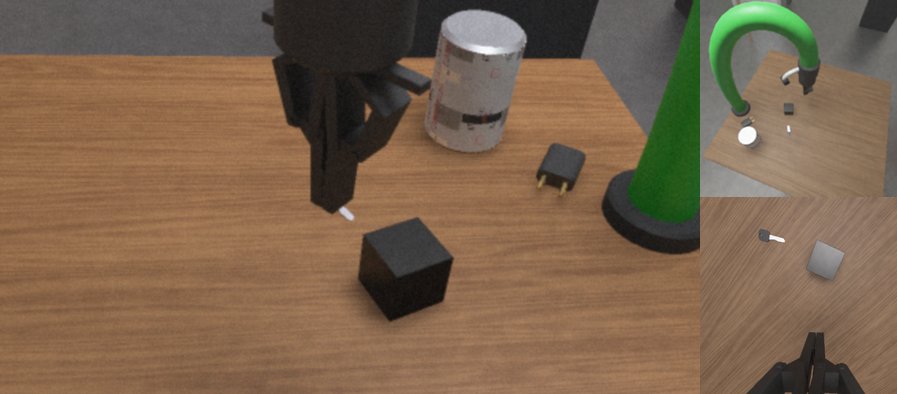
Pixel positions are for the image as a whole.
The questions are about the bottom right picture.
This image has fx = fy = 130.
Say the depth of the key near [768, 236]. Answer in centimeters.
roughly 25 centimeters
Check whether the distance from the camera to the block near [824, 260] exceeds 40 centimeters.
no
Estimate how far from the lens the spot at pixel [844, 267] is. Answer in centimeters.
roughly 24 centimeters
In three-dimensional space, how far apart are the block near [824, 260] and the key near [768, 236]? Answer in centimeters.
roughly 12 centimeters
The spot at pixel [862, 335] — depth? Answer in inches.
roughly 10 inches
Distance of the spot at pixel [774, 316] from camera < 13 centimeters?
no
